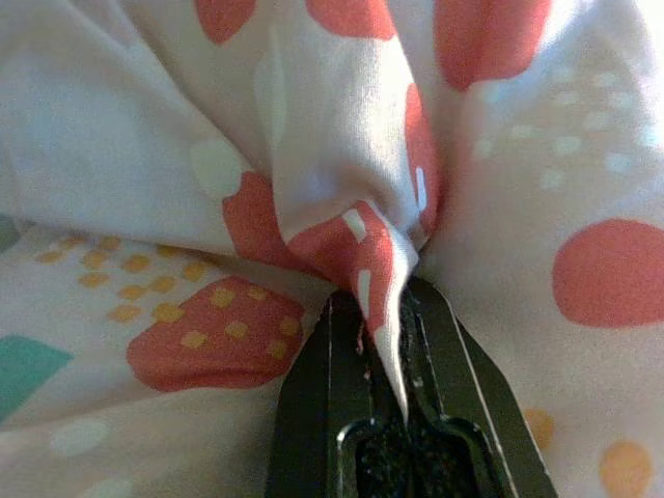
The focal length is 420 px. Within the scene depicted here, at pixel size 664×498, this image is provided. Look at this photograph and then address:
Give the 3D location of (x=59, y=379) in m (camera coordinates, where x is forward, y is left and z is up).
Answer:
(0.071, 0.047, -0.022)

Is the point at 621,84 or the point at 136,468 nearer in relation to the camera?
the point at 136,468

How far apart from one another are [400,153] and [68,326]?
0.070 m

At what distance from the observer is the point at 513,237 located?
79 mm

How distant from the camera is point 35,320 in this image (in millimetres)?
80

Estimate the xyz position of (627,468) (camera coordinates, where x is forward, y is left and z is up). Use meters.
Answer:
(0.061, -0.042, -0.032)

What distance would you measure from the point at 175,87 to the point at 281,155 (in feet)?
0.104

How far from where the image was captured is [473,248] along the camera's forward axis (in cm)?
8.4

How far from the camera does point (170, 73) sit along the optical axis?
0.087 metres

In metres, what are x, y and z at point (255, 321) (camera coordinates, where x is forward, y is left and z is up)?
(0.086, 0.016, -0.015)

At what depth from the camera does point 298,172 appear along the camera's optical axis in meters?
0.073

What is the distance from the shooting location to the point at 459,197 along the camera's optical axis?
0.087 metres

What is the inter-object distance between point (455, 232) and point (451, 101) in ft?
0.094

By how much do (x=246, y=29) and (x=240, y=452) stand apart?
0.074 metres

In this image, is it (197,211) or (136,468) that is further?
(197,211)

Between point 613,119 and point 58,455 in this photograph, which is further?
point 613,119

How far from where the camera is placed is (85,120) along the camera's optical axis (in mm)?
85

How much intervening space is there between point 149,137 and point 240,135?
0.76 inches

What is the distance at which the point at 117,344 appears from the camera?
3.06 inches

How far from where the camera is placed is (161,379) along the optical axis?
7.3 centimetres
